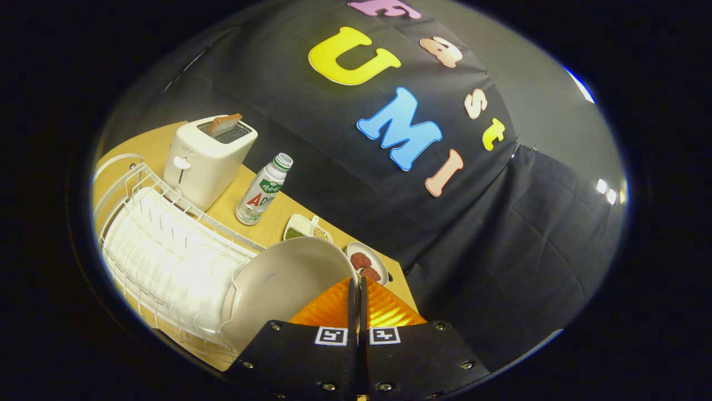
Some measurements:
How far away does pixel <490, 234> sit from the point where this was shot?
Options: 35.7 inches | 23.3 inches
35.7 inches
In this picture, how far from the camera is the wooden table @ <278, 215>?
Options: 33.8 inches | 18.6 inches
18.6 inches
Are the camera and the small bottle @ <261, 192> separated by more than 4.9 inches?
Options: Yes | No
Yes
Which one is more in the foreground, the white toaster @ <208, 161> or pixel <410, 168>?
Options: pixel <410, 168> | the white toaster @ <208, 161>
the white toaster @ <208, 161>
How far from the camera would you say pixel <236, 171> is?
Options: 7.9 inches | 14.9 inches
14.9 inches
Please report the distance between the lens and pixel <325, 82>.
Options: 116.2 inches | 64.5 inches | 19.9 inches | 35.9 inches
19.9 inches
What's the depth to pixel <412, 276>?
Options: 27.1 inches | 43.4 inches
43.4 inches
